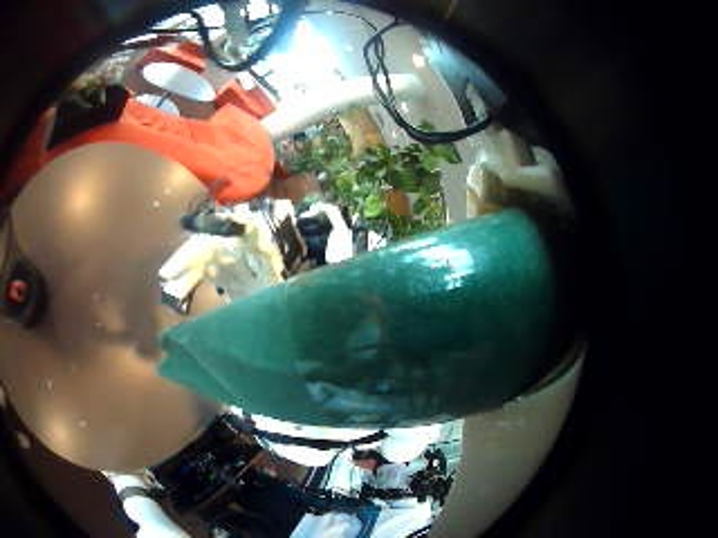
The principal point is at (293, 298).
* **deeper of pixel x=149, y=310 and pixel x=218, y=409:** pixel x=218, y=409
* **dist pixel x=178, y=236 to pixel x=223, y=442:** 71.6 cm
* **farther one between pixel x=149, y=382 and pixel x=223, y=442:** pixel x=223, y=442
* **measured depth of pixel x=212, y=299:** 49.8 cm
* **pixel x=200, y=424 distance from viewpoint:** 37.0 cm
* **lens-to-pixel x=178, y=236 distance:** 41.8 cm
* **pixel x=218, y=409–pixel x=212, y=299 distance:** 34.7 cm
